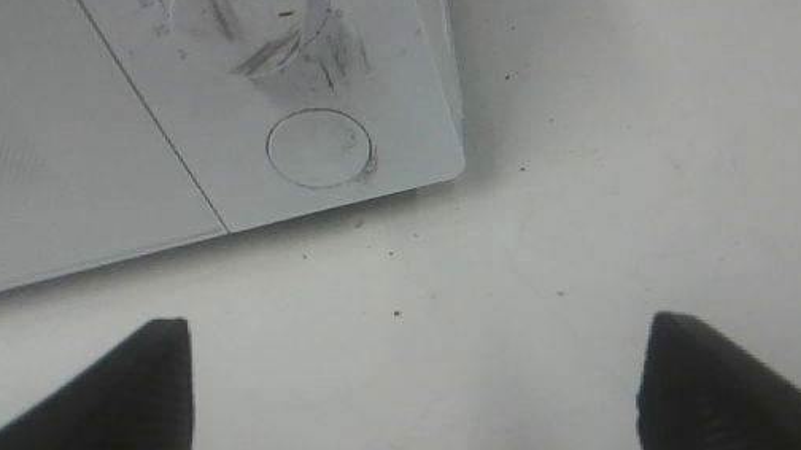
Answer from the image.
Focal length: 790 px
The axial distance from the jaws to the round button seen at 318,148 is 15 centimeters.
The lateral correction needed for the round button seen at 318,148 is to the left.
